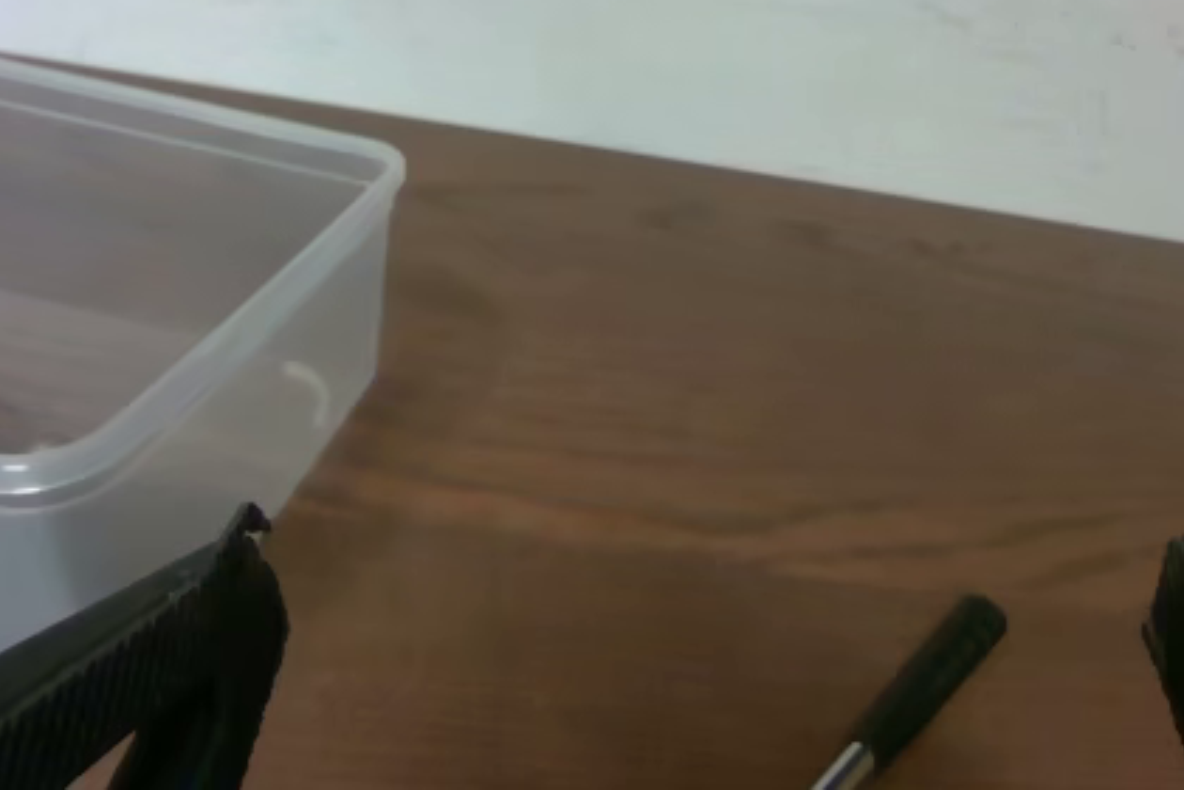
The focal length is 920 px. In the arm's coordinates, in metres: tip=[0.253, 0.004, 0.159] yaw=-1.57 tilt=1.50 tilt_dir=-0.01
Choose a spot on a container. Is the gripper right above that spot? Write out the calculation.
Container: pixel (100, 244)
Going straight down, the gripper lands: below the image
Gap right in the image: about -0.240 m
Gap up in the image: about 0.268 m
Image right, in the arm's axes = (cos(yaw), sin(yaw)) = (cos(-1.57), sin(-1.57)) = (0.001, -1.000)
Image up, in the arm's axes = (-sin(yaw), cos(yaw)) = (1.000, 0.001)
Move = gap right * image right + gap up * image up = -0.240 * (0.001, -1.000) + 0.268 * (1.000, 0.001) = (0.268, 0.240) m
New position = tip + move = (0.253, 0.004) + (0.268, 0.240) = (0.521, 0.244) m
Length of the move = sqrt(0.268^2 + 0.240^2) = 0.360 m
Lined up (within 0.02 m)? 0.360 >= 0.02, so no
